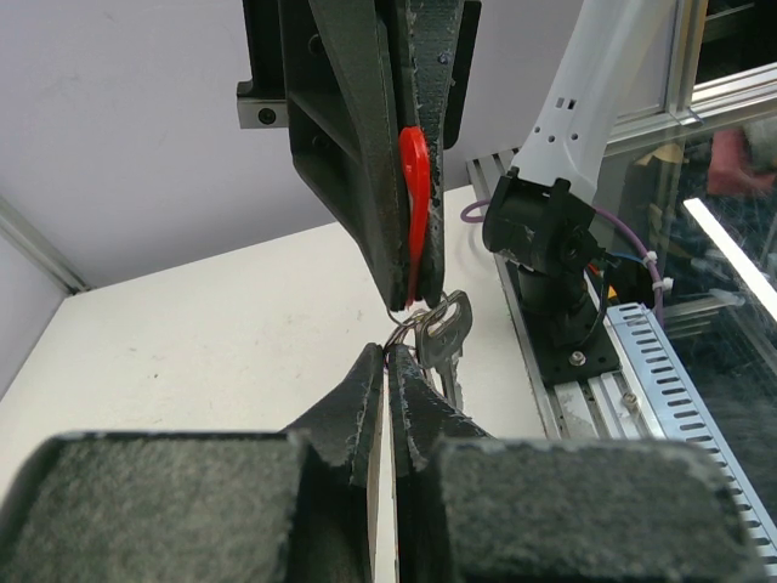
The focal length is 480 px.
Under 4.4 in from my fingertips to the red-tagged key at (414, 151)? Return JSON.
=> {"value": true}
